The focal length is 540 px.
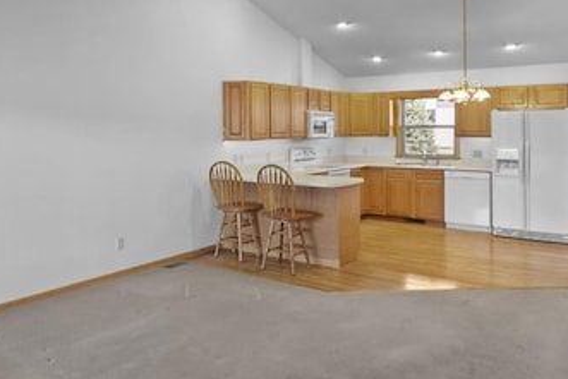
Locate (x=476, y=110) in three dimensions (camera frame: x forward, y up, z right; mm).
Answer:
(8068, 1139, 2601)

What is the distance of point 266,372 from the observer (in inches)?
127

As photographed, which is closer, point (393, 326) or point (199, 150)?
point (393, 326)

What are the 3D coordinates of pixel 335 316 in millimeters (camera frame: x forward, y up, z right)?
(4210, -895, 338)

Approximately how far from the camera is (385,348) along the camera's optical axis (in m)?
3.67

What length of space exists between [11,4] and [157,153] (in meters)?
1.99

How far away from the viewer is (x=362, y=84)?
9.16m

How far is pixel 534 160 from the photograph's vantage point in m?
7.16

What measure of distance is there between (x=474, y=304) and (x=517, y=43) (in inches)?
149

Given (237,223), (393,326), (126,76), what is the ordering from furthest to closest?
1. (237,223)
2. (126,76)
3. (393,326)

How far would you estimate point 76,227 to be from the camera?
4490 mm

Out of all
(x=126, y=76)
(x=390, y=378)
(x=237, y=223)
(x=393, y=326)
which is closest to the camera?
(x=390, y=378)

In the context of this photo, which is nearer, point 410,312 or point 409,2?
point 410,312

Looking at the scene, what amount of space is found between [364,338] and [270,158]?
138 inches

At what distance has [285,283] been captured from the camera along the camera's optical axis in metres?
4.99

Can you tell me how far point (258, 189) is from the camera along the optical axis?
231 inches

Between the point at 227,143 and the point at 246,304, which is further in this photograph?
the point at 227,143

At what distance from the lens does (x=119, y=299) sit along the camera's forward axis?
4.34 m

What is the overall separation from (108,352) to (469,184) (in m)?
5.55

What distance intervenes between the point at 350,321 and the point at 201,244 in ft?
7.50

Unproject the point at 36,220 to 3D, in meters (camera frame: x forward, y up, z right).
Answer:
(4.15, -0.26, -1.98)

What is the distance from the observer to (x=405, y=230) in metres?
7.67

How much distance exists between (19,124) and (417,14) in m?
4.53
